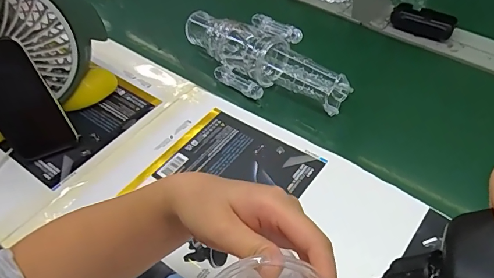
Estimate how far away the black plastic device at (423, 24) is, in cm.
67.4
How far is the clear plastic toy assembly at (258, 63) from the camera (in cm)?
58.4
